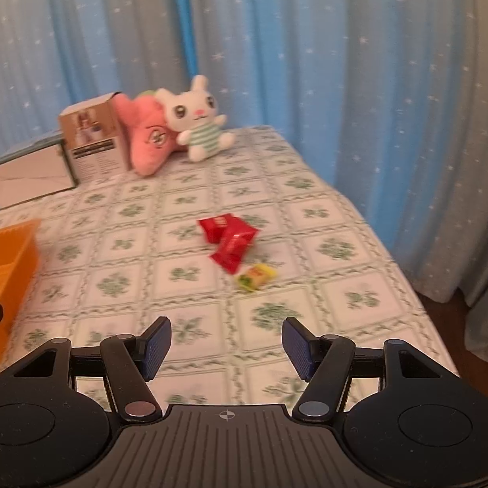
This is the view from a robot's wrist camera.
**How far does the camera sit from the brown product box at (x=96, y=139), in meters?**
0.598 meters

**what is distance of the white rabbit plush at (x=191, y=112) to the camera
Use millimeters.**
570 millimeters

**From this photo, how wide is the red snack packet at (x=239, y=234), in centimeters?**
3.5 centimeters

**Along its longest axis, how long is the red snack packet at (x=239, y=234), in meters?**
0.063 meters

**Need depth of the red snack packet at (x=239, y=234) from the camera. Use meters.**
0.364 meters

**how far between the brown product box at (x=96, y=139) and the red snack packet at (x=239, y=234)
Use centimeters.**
45.7 centimeters

